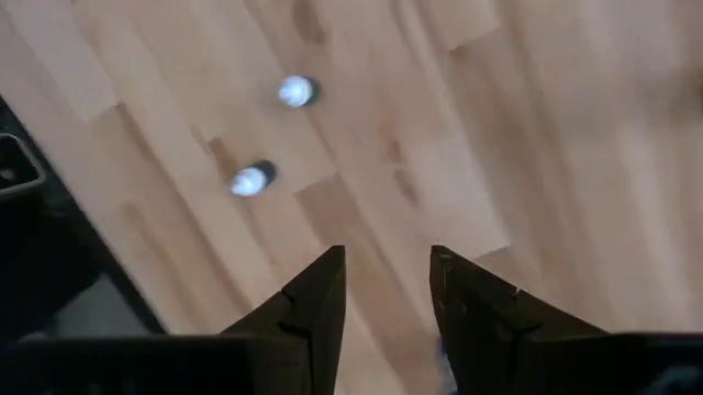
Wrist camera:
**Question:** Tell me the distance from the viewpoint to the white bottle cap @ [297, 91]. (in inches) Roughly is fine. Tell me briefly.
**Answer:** The camera sees the white bottle cap @ [297, 91] at a depth of 8 inches.

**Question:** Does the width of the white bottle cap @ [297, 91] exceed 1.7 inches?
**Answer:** no

